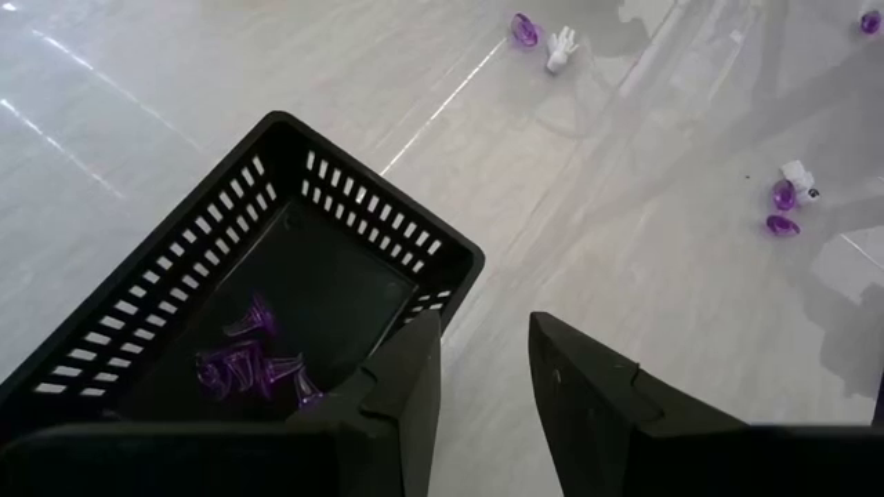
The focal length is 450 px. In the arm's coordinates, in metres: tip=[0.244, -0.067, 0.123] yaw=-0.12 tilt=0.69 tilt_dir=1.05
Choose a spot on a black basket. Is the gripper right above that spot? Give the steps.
Black basket: at (346, 180)
Where the gripper would land: (389, 357)
Offset right in the image ≈ -0.030 m
Offset up in the image ≈ 0.075 m
Image right, in the arm's axes = (cos(yaw), sin(yaw)) = (cos(-0.12), sin(-0.12)) = (0.993, -0.120)
Image up, in the arm's axes = (-sin(yaw), cos(yaw)) = (0.120, 0.993)
Move = offset right * image right + offset up * image up = -0.030 * (0.993, -0.120) + 0.075 * (0.120, 0.993) = (-0.021, 0.078) m
New position = tip + move = (0.244, -0.067) + (-0.021, 0.078) = (0.223, 0.011) m
Length of the move = sqrt((-0.021)^2 + 0.078^2) = 0.081 m
Lined up (within 0.02 m)? 0.081 >= 0.02, so no
